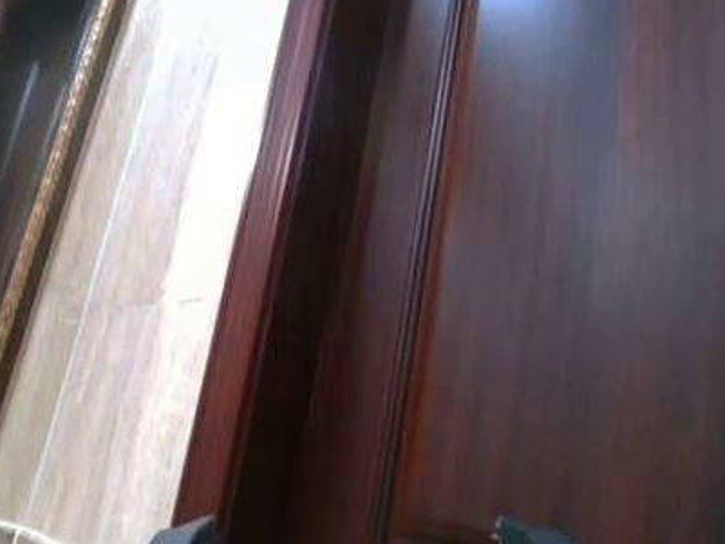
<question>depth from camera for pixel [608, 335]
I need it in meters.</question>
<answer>0.574 m</answer>
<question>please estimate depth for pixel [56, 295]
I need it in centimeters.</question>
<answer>93.7 cm</answer>
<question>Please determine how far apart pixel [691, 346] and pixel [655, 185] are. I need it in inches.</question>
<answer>5.3 in</answer>
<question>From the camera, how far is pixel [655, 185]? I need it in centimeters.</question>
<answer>60.3 cm</answer>
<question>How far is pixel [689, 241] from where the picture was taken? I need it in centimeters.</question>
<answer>56.6 cm</answer>
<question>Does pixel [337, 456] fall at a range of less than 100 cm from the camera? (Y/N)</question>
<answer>Y</answer>
